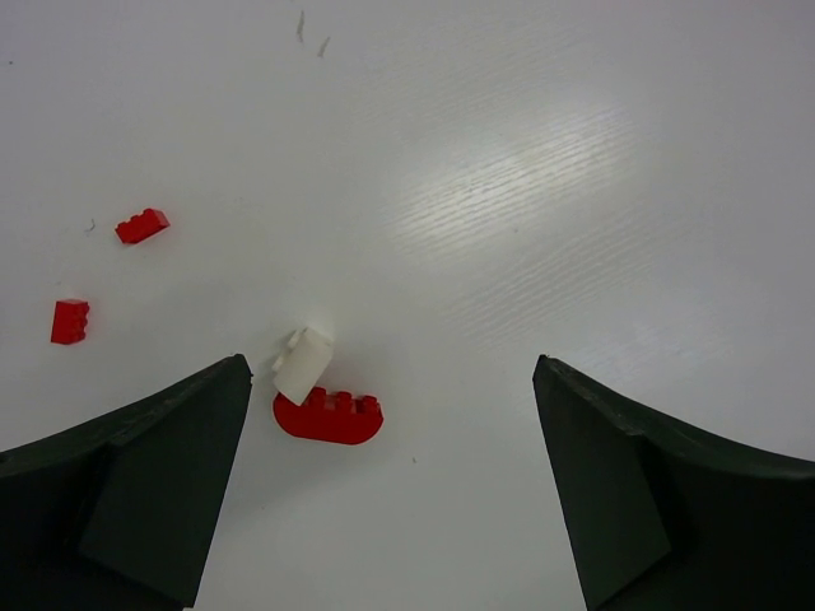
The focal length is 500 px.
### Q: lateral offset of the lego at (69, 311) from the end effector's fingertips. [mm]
Left: 183 mm

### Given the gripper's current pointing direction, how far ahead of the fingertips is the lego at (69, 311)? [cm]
Approximately 9.4 cm

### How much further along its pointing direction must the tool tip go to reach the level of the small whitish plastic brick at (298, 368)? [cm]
Approximately 6.4 cm

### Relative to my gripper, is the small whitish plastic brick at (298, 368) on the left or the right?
Left

